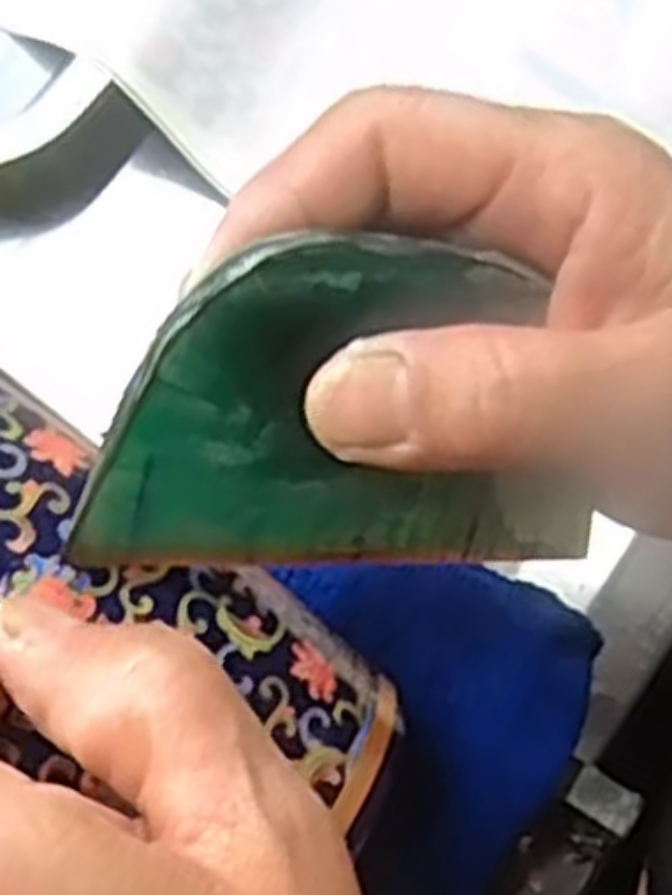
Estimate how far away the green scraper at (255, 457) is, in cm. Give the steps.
Edges: (73, 519), (594, 512)
Real size ~ 8.7 cm
Apparent size = sqrt((594 - 73)**2 + (519 - 512)**2) = 521 px
Focal length ~ 1290 px
Distance from the camera = focal length * real size / apparent size = 1290 * 8.7 / 521 = 21.5 cm
